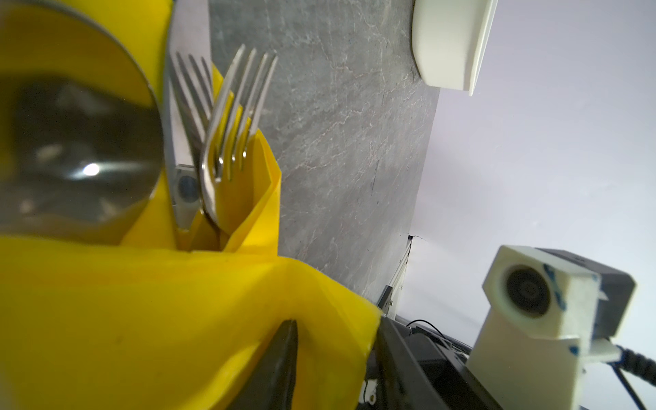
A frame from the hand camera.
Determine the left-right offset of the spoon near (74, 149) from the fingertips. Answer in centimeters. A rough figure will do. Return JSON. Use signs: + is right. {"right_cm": -5}
